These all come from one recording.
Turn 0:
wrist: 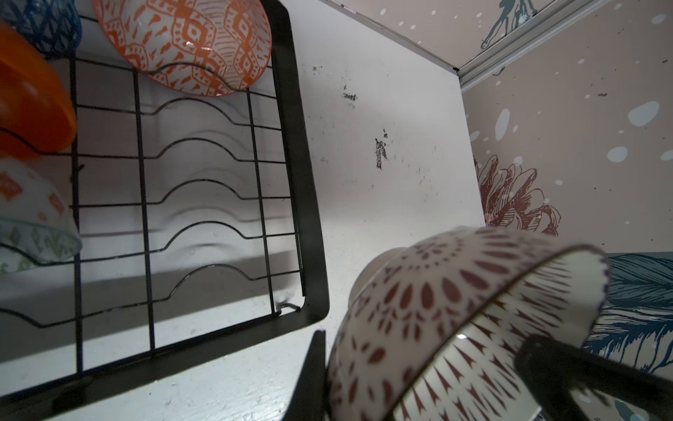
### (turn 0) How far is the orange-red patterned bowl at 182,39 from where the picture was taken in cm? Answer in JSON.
{"result_cm": 22.1}

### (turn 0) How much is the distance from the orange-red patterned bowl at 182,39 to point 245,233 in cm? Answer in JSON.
{"result_cm": 18.0}

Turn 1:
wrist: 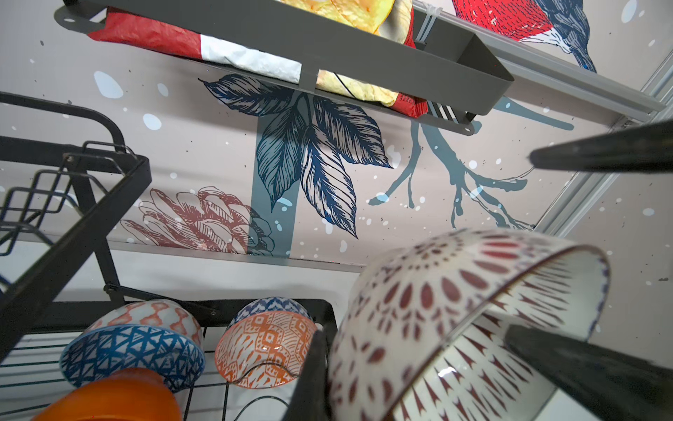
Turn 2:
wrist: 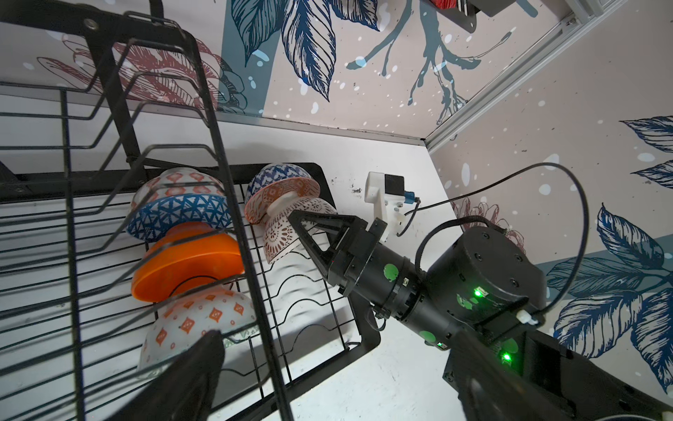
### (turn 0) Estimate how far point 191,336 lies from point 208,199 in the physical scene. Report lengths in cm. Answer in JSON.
{"result_cm": 11.3}

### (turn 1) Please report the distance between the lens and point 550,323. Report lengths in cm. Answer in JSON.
{"result_cm": 10.2}

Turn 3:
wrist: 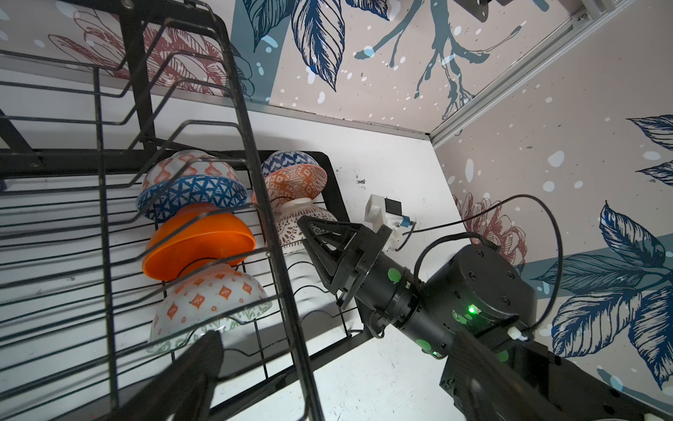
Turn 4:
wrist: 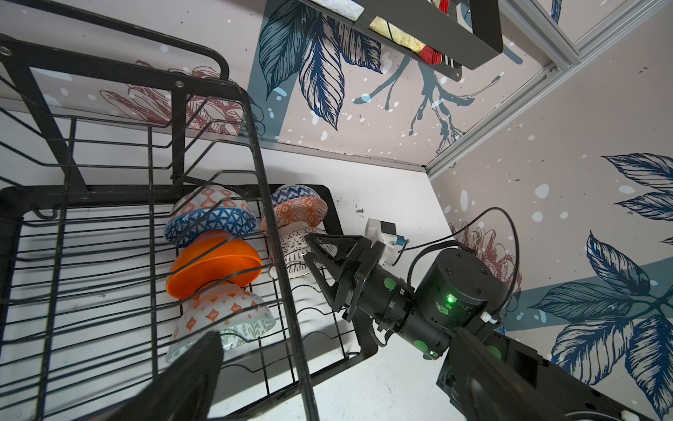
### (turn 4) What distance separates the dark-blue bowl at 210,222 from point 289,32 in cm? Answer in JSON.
{"result_cm": 31.2}

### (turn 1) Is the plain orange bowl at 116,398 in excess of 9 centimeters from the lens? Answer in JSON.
{"result": true}

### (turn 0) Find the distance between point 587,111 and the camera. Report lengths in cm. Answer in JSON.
{"result_cm": 42.6}

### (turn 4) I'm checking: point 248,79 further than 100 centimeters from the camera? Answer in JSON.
{"result": false}

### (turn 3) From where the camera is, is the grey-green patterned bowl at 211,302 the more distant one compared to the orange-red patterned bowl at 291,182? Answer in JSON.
{"result": false}

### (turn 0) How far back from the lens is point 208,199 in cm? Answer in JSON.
{"result_cm": 22.5}

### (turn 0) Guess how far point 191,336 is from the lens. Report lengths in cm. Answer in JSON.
{"result_cm": 20.2}

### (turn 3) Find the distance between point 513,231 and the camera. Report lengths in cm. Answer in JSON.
{"result_cm": 63.8}

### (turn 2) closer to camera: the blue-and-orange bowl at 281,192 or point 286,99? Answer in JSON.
{"result": "blue-and-orange bowl at 281,192"}

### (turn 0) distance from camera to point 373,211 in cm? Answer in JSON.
{"result_cm": 34.2}

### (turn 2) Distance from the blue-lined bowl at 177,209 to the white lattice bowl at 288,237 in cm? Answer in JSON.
{"result_cm": 12.1}

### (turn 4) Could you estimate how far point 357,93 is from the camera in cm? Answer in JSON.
{"result_cm": 52.9}

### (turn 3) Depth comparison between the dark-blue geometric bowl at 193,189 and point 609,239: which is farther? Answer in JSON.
{"result": "point 609,239"}

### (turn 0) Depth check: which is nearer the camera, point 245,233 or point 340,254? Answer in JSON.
{"result": "point 245,233"}

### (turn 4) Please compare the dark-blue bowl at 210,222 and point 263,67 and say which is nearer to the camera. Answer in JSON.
{"result": "dark-blue bowl at 210,222"}

